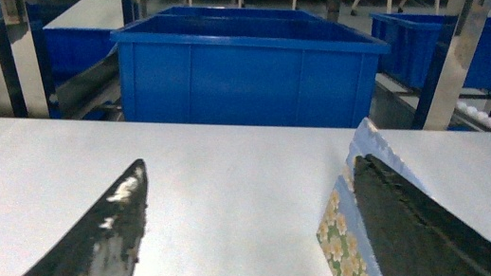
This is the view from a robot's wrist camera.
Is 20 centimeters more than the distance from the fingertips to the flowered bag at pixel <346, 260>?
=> No.
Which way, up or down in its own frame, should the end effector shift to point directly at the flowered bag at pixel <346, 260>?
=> Down.
